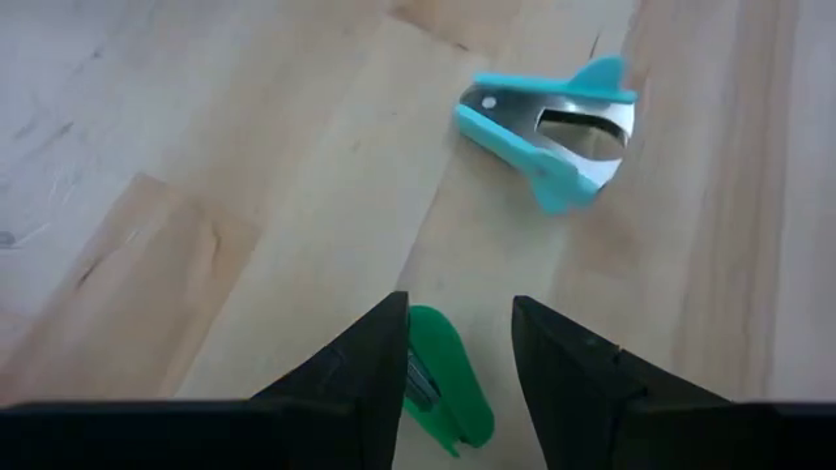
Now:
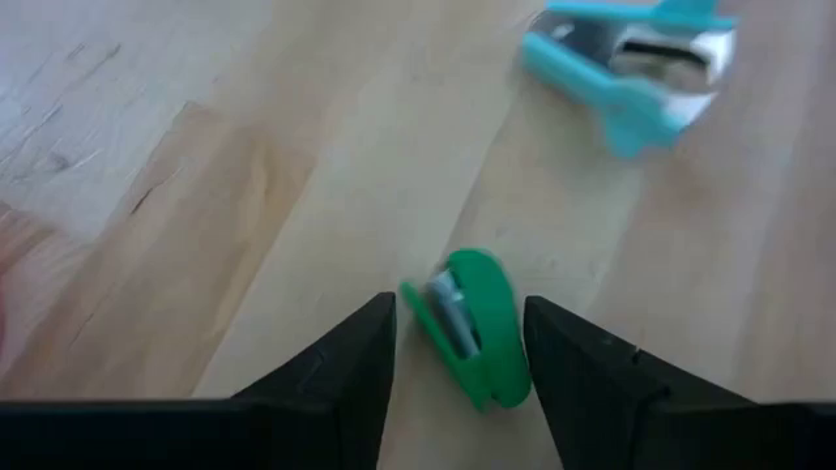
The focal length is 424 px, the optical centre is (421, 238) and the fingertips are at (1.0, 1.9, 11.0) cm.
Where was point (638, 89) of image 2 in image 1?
[557, 156]
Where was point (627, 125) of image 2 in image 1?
[551, 187]
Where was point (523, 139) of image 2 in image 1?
[458, 199]
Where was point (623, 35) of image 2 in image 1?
[544, 106]
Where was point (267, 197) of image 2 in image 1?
[214, 264]
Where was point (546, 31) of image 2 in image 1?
[476, 102]
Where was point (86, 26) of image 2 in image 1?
[40, 101]
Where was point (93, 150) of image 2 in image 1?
[39, 225]
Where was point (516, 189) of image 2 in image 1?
[454, 245]
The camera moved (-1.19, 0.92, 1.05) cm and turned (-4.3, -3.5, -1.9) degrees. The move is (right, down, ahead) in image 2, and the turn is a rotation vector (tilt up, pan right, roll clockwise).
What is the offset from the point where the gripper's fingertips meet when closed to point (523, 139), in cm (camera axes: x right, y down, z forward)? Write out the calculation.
In image 1: (458, 199)
Lens distortion: small
With the camera's turn undone = (458, 199) rotated by (4.3, 3.5, 1.9) degrees = (487, 168)
Parallax in x = 487 − 523 = -36 px
Pixels from centre = 487 − 421 = 66 px
Depth = (focal length × move right − pixels from centre × move ahead) ÷ parallax = (424 × (-1.19) − 66 × 1.05) ÷ (-36) = (-504.56 − 69.3) ÷ (-36) = -573.86 ÷ (-36) = 15.9 cm
Right of the camera = (x − centre x) × depth ÷ focal length = (523 − 421) × 15.9 ÷ 424 = 3.8 cm
Down from the camera = (y − centre y) × depth ÷ focal length = (139 − 238) × 15.9 ÷ 424 = -3.7 cm
Offset = (right, down, depth) − fingertips = (3.8, -3.7, 15.9) − (1.0, 1.9, 11.0) = (2.8, -5.6, 4.9) cm
Between the fingers? no
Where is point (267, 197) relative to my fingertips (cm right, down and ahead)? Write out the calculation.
In image 1: (214, 264)
Lens distortion: small
With the camera's turn undone = (214, 264) rotated by (4.3, 3.5, 1.9) degrees = (245, 226)
Parallax in y = 226 − 197 = 29 px
Pixels from centre = 226 − 238 = -12 px
Depth = (focal length × move down − pixels from centre × move ahead) ÷ parallax = (424 × 0.92 − (-12) × 1.05) ÷ 29 = (390.08 − (-12.6)) ÷ 29 = 402.68 ÷ 29 = 13.9 cm
Right of the camera = (x − centre x) × depth ÷ focal length = (267 − 421) × 13.9 ÷ 424 = -5.0 cm
Down from the camera = (y − centre y) × depth ÷ focal length = (197 − 238) × 13.9 ÷ 424 = -1.3 cm
Offset = (right, down, depth) − fingertips = (-5.0, -1.3, 13.9) − (1.0, 1.9, 11.0) = (-6.0, -3.2, 2.9) cm
Between the fingers? no
